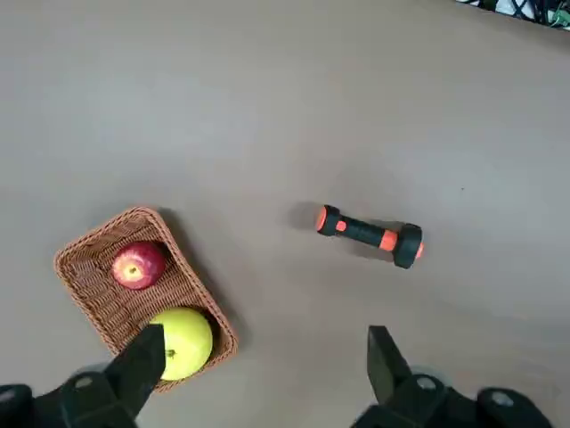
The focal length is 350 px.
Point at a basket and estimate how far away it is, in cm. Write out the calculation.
Location: (119, 311)
Edges: (98, 333), (193, 272)
Size in pixels = √((193 − 98)² + (333 − 272)²) = 113 px
Real size ≈ 19.4 cm
Depth = focal length × real size / size in pixels = 350 × 19.4 / 113 = 60.1 cm
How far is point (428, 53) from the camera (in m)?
0.582
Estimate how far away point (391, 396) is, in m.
0.099
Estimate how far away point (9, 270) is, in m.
0.608
